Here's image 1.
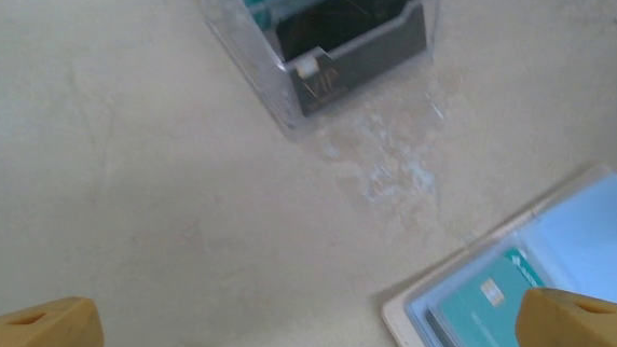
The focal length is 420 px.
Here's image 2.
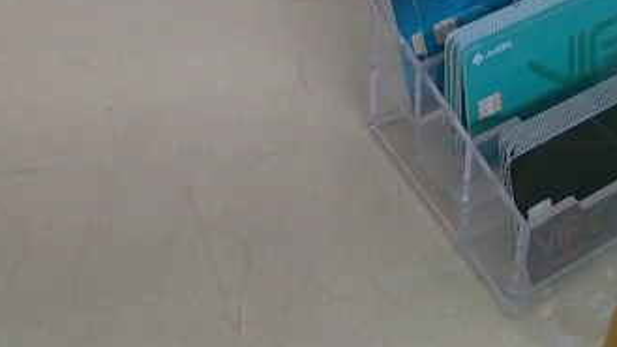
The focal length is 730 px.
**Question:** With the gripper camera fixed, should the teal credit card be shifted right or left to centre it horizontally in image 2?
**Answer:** left

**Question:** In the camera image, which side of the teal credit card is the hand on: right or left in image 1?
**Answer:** left

